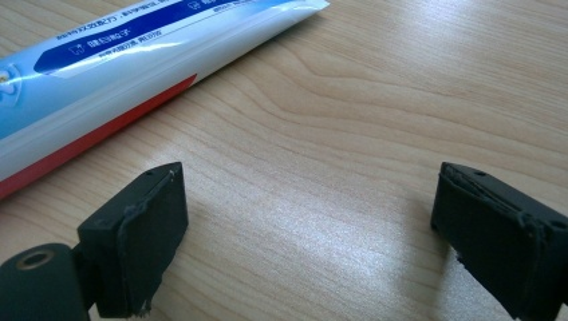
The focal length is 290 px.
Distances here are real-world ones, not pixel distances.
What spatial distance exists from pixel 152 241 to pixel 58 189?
0.07 meters

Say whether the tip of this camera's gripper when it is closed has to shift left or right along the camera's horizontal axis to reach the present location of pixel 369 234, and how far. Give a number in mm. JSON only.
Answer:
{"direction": "right", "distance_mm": 20}

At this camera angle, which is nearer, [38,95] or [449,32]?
[38,95]

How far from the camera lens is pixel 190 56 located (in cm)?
11.4

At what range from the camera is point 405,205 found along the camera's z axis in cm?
10.4

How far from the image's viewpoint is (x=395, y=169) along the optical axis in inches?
4.37

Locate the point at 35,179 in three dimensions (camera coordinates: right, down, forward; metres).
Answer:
(-0.087, 0.007, 0.102)

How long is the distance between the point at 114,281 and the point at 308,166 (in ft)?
0.24

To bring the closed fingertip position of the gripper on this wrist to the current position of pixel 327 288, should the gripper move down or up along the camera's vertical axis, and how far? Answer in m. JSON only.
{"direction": "down", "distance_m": 0.034}

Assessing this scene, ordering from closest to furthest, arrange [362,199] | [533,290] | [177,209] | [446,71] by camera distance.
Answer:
[533,290], [177,209], [362,199], [446,71]

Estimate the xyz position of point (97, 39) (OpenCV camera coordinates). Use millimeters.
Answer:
(-66, -43, 103)

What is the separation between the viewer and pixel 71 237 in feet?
0.33

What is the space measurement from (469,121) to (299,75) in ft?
0.25

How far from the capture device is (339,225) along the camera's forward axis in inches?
3.98

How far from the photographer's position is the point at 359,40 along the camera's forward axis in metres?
0.14

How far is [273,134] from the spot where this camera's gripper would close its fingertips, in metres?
0.02

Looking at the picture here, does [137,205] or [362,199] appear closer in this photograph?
[137,205]

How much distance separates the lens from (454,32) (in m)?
0.15

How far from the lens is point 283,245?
9.8cm

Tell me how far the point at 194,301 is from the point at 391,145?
0.09 meters

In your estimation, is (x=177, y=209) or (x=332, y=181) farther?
(x=332, y=181)

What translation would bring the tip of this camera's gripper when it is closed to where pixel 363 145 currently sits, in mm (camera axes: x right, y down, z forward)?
(23, -13, 4)

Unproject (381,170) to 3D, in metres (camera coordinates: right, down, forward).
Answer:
(0.037, 0.004, 0.111)

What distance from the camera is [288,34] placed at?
14.7cm

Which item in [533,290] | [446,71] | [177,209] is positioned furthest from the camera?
[446,71]

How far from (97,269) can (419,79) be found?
0.14 metres
